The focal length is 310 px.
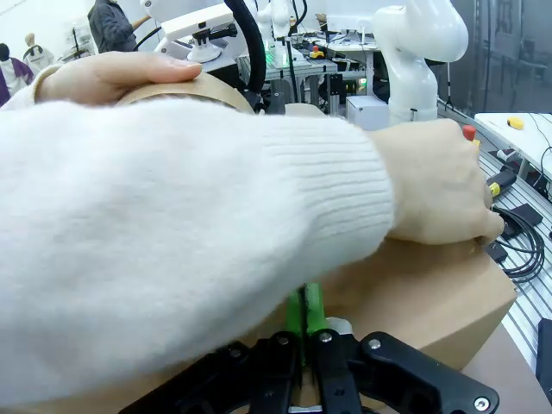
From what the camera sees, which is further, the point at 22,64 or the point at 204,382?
the point at 22,64

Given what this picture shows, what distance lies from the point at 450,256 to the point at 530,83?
3.18 meters

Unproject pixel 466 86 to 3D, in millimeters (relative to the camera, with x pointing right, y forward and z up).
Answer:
(2196, 2908, 1417)

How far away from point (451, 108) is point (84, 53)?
489.9 centimetres

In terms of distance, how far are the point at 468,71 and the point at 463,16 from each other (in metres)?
0.64

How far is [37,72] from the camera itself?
302.7cm

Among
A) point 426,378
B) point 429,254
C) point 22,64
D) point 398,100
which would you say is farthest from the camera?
point 22,64

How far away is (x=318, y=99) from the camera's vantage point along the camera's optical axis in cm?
241.6

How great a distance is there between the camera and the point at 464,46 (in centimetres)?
44.3

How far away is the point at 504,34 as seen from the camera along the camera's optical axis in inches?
82.14

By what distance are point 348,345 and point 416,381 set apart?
29mm

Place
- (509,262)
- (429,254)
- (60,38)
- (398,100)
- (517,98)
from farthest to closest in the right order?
(60,38) > (517,98) > (398,100) > (509,262) > (429,254)

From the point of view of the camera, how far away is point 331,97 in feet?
6.93

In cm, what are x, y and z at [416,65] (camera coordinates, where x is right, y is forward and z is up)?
(29.5, 55.6, 30.3)

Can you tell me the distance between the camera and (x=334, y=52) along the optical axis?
190.7 cm

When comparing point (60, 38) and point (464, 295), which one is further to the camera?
point (60, 38)

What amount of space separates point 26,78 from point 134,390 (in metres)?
4.48

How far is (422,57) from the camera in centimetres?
52.3

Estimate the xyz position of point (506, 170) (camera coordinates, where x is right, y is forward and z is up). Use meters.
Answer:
(0.586, 0.630, 0.101)

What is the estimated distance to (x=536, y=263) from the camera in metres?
0.42

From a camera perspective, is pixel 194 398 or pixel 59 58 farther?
pixel 59 58

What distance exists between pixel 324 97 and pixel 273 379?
7.913 ft

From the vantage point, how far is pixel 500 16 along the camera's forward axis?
201.7 centimetres
